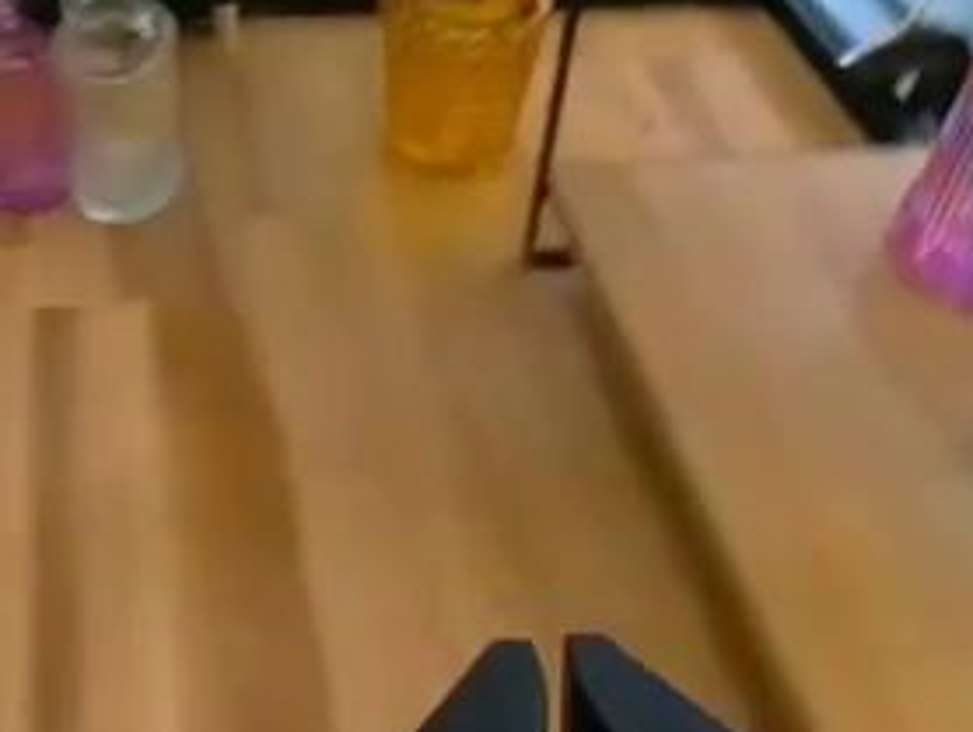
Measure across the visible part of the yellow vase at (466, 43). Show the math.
Real size ≈ 6.5 cm
Opposite edges: (386, 43), (537, 43)
Size in the image = 537 − 386 = 151 px
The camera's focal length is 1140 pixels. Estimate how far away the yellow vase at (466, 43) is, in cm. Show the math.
Depth = focal length × real size / size in the image = 1140 × 6.5 / 151 = 49.1 cm
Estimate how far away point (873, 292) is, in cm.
42.7
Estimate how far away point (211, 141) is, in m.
0.52
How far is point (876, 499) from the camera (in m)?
0.36
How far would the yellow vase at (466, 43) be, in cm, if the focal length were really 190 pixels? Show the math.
Depth = focal length × real size / size in the image = 190 × 6.5 / 151 = 8.2 cm
